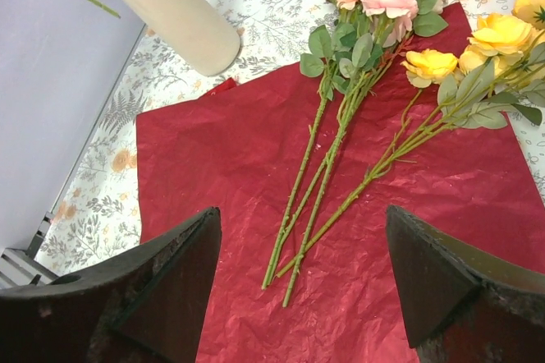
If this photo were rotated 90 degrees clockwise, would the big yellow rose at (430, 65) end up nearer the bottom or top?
bottom
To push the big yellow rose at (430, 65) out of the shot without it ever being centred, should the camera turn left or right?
left
